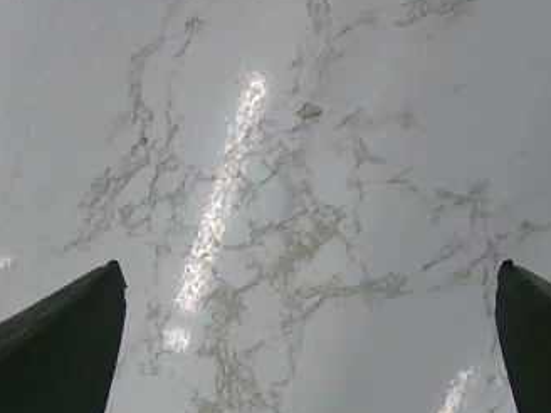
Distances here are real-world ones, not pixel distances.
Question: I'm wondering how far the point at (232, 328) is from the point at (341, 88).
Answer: ~0.142 m

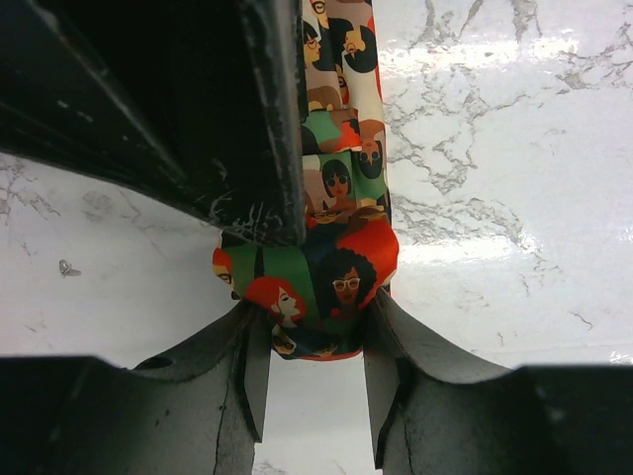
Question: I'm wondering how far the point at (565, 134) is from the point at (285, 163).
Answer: ~0.132 m

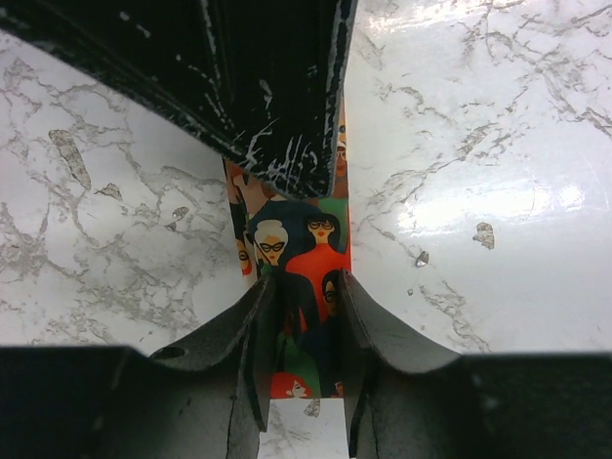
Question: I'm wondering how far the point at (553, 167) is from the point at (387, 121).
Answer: ~0.063 m

